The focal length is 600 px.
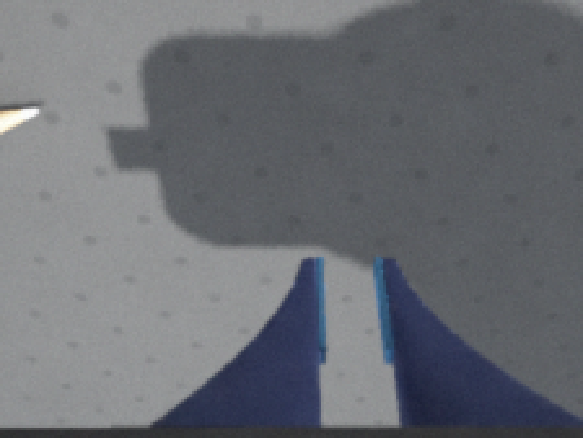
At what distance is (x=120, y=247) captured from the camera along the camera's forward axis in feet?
0.609

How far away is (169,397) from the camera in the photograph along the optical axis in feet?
0.798

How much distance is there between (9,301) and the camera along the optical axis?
0.670 ft

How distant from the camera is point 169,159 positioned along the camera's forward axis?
16.2 centimetres

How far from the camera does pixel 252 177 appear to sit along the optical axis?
0.166 m
